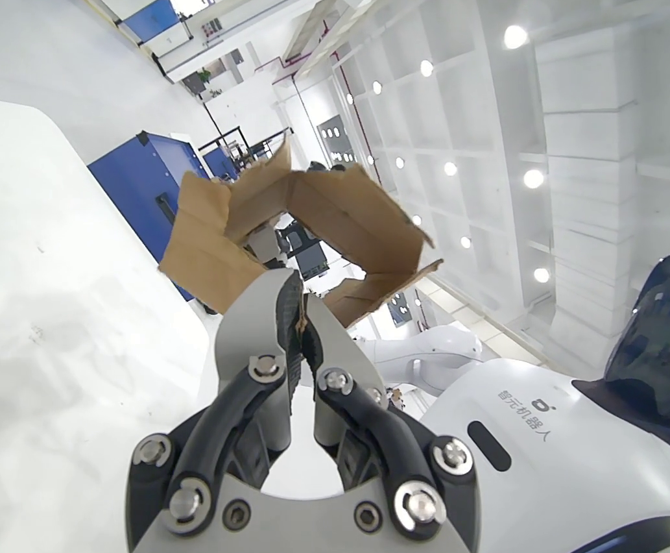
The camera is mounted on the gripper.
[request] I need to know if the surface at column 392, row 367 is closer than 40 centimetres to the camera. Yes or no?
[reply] no
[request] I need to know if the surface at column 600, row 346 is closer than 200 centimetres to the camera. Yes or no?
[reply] no
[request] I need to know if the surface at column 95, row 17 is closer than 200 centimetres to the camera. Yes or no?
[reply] no
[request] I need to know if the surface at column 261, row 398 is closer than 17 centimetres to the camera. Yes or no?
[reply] yes
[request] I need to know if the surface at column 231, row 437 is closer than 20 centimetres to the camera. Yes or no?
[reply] yes
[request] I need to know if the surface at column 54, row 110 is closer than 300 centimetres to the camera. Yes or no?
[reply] yes
